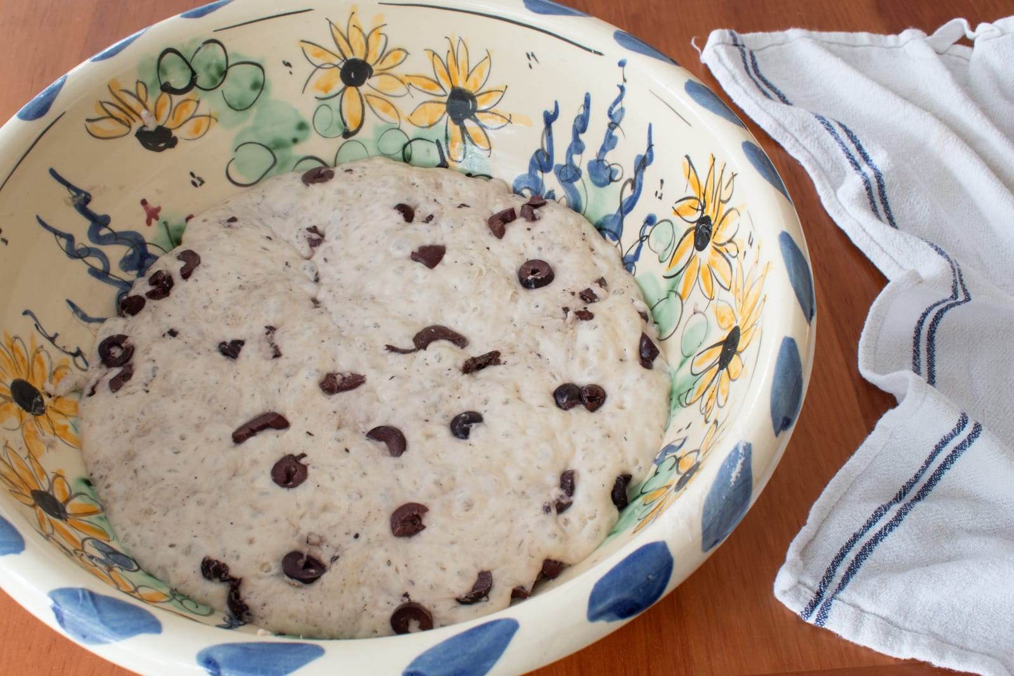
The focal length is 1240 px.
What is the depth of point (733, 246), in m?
0.499
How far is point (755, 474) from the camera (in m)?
0.427
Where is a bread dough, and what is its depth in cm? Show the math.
Position in the image: (413, 395)
Edge pixels: (84, 447), (660, 358)
Size in the image = √((660 − 84)² + (447 − 358)²) = 583 px
Actual size ≈ 24.0 cm
Distance from the camera = focal length × actual size / size in the image = 1240 × 24.0 / 583 = 51.0 cm
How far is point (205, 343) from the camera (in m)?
0.529
